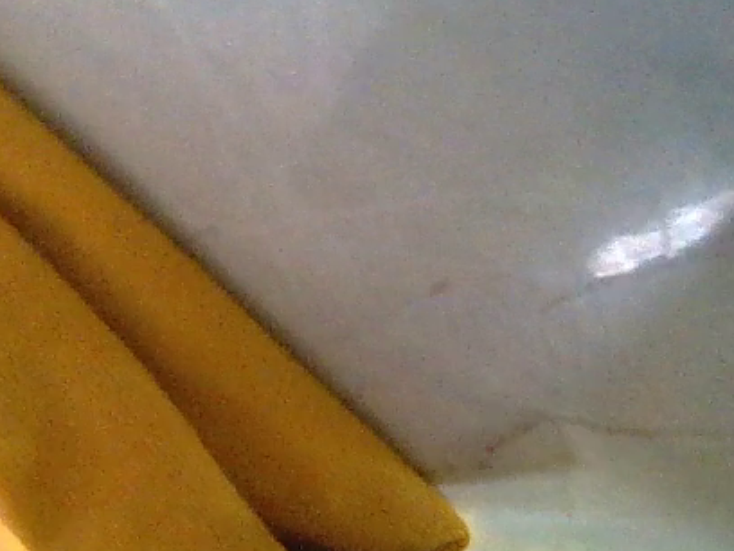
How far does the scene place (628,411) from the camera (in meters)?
0.061

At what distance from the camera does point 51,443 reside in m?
0.064

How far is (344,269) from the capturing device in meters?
0.064

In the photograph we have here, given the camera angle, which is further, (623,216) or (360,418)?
(360,418)

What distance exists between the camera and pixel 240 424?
7.2cm

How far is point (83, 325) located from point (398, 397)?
0.109 ft

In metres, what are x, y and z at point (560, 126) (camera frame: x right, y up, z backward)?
(0.012, 0.009, -0.046)

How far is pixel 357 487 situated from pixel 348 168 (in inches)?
1.40

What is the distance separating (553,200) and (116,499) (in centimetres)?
4.8

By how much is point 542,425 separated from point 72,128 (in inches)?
2.11

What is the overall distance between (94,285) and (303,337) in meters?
0.022

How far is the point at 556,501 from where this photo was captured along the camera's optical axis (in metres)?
0.076

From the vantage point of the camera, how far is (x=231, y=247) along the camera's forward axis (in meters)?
0.069

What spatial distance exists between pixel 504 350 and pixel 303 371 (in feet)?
0.078

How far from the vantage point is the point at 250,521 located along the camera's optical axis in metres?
0.069

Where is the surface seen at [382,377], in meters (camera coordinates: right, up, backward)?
(0.001, -0.011, -0.074)

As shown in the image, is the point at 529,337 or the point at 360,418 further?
the point at 360,418

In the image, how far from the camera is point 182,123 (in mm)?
60

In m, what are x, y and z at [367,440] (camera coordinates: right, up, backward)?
(0.000, -0.018, -0.078)

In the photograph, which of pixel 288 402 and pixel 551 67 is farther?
pixel 288 402

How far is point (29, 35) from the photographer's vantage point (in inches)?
2.38
